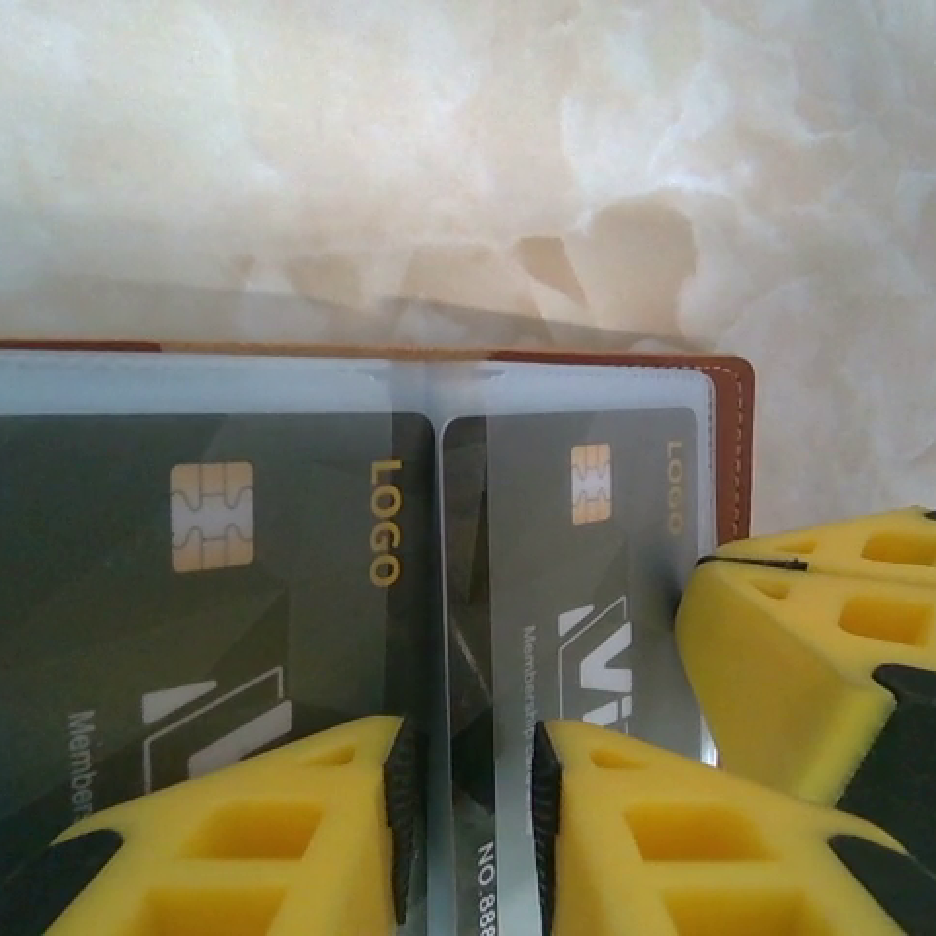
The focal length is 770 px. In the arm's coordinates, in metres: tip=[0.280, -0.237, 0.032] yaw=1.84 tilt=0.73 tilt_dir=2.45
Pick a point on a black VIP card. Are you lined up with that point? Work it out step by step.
Black VIP card: pixel (145, 599)
Spot straight below the gripper: (466, 749)
Gap right in the picture ≈ -0.036 m
Gap up in the picture ≈ 0.022 m
Picture right, in the arm's axes = (cos(yaw), sin(yaw)) = (cos(1.84), sin(1.84)) = (-0.266, 0.964)
Picture up, in the arm's axes = (-sin(yaw), cos(yaw)) = (-0.964, -0.266)
Move = gap right × picture right + gap up × picture up = -0.036 × (-0.266, 0.964) + 0.022 × (-0.964, -0.266) = (-0.012, -0.041) m
Goal = tip + move = (0.280, -0.237) + (-0.012, -0.041) = (0.268, -0.278) m
Distance to move = √((-0.012)² + (-0.041)²) = 0.043 m
Lined up (within 0.02 m)? 0.043 ≥ 0.02, so no
